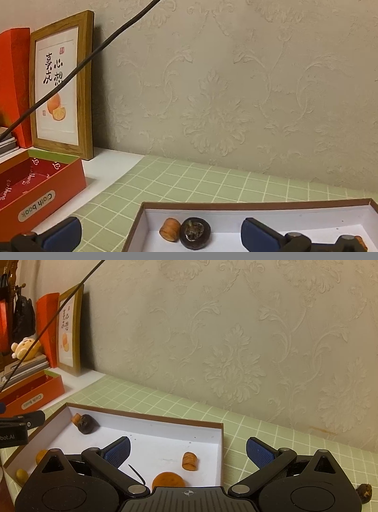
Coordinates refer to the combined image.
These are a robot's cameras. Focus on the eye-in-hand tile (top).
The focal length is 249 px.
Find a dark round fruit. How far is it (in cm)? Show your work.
Pixel: (195, 233)
Edges: (179, 229), (210, 237)
Size in the image = √((210 - 179)² + (237 - 229)²) = 32 px
Real size ≈ 3.7 cm
Distance from the camera = focal length · real size / size in the image = 249 · 3.7 / 32 = 28.8 cm
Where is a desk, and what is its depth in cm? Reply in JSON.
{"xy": [115, 156], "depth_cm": 56.7}
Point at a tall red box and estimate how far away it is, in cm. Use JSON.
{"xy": [9, 78], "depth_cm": 59.6}
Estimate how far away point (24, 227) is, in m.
0.311
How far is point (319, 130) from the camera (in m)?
0.379
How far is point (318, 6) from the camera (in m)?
0.293
